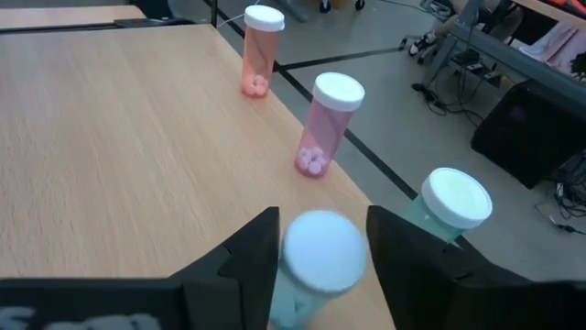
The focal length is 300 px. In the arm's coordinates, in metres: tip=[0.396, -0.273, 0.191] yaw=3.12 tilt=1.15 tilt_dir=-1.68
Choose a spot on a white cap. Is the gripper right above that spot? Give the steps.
White cap: pixel (320, 249)
Going straight down, the gripper lands at: (322, 217)
Gap right in the picture ≈ -0.005 m
Gap up in the picture ≈ -0.018 m
Picture right, in the arm's axes = (cos(yaw), sin(yaw)) = (cos(3.12), sin(3.12)) = (-1.000, 0.022)
Picture up, in the arm's axes = (-sin(yaw), cos(yaw)) = (-0.022, -1.000)
Move = gap right × picture right + gap up × picture up = -0.005 × (-1.000, 0.022) + (-0.018) × (-0.022, -1.000) = (0.005, 0.018) m
New position = tip + move = (0.396, -0.273) + (0.005, 0.018) = (0.401, -0.255) m
Length of the move = √(0.005² + 0.018²) = 0.019 m
Lined up (within 0.02 m)? 0.019 < 0.02, so yes
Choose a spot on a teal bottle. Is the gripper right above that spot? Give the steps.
Teal bottle: pixel (450, 210)
Going straight down, the gripper lands at: (322, 217)
Gap right in the picture ≈ 0.051 m
Gap up in the picture ≈ 0.006 m
Picture right, in the arm's axes = (cos(yaw), sin(yaw)) = (cos(3.12), sin(3.12)) = (-1.000, 0.022)
Picture up, in the arm's axes = (-sin(yaw), cos(yaw)) = (-0.022, -1.000)
Move = gap right × picture right + gap up × picture up = 0.051 × (-1.000, 0.022) + 0.006 × (-0.022, -1.000) = (-0.051, -0.005) m
New position = tip + move = (0.396, -0.273) + (-0.051, -0.005) = (0.345, -0.278) m
Length of the move = √((-0.051)² + (-0.005)²) = 0.051 m
Lined up (within 0.02 m)? 0.051 ≥ 0.02, so no
